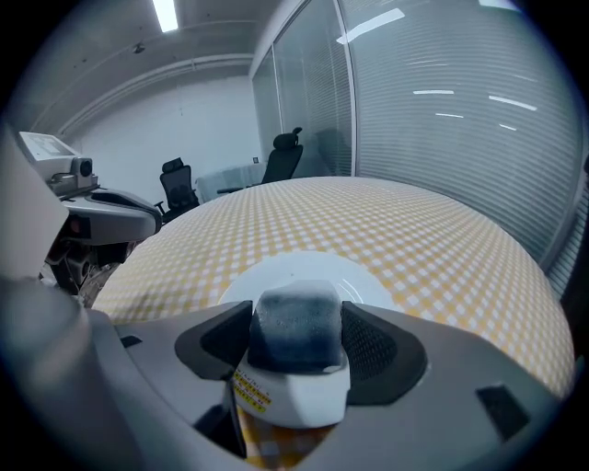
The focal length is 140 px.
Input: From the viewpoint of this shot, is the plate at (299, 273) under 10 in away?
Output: Yes.
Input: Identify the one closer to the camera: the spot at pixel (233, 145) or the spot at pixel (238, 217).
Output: spot at pixel (238, 217)
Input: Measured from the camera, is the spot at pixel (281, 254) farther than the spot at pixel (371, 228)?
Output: No.
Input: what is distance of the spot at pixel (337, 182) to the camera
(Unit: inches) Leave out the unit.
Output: 20.8
